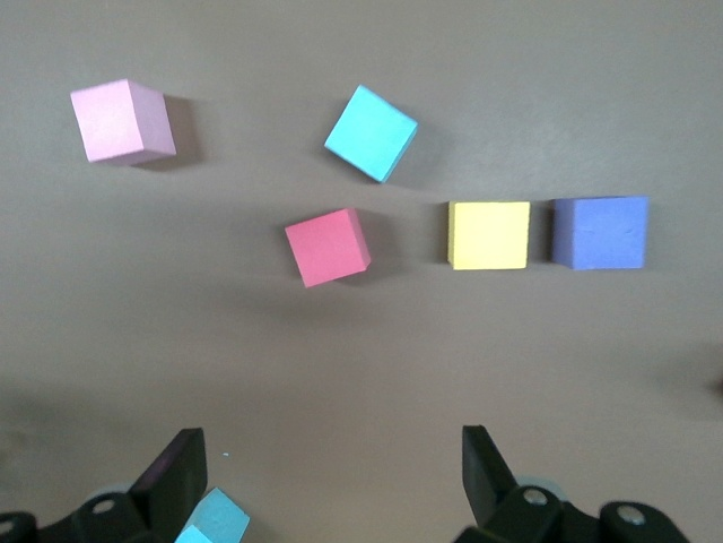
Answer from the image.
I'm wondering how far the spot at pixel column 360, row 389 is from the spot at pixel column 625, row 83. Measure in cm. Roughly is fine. 40
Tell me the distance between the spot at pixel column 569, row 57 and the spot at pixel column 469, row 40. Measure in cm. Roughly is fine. 9
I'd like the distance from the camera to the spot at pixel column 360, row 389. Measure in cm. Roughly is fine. 48
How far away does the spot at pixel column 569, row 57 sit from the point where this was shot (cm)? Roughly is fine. 40
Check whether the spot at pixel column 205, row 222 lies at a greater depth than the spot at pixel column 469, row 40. yes
